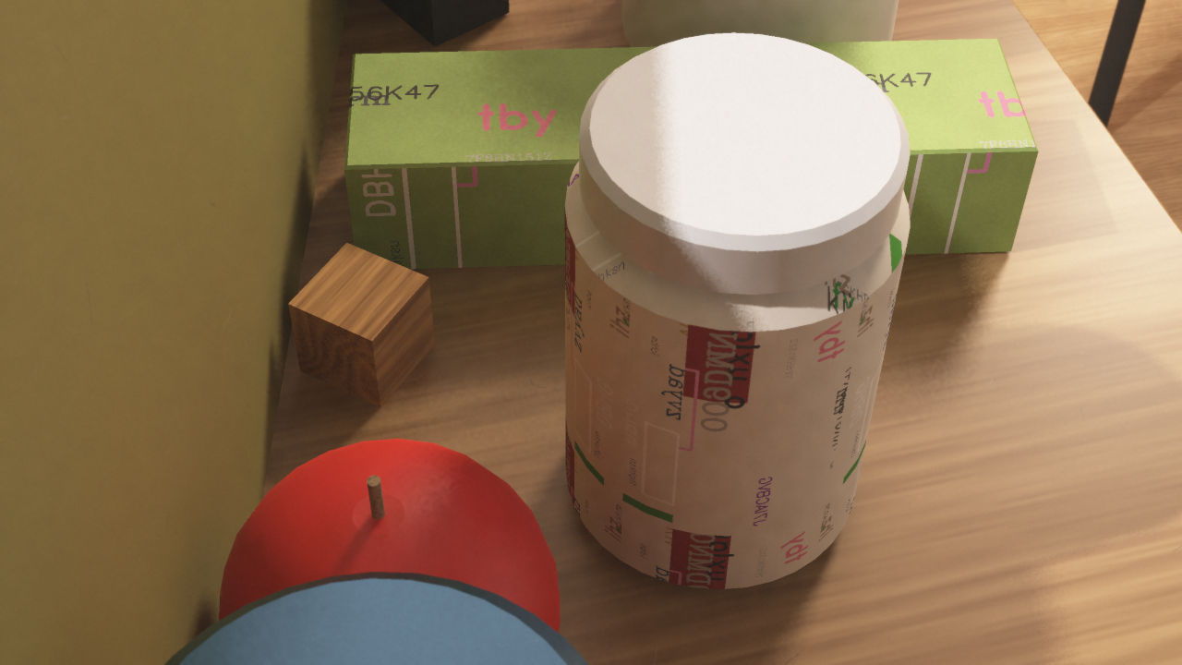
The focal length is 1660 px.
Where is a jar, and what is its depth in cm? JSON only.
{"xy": [728, 303], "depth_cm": 30.5}
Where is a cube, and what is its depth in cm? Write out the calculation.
Pixel: (363, 324)
Edge pixels: (298, 293), (426, 352)
Size in the image = √((426 - 298)² + (352 - 293)²) = 141 px
Real size ≈ 3.6 cm
Depth = focal length · real size / size in the image = 1660 · 3.6 / 141 = 42.4 cm
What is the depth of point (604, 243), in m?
0.315
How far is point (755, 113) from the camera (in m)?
0.316
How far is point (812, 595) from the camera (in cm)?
37.2
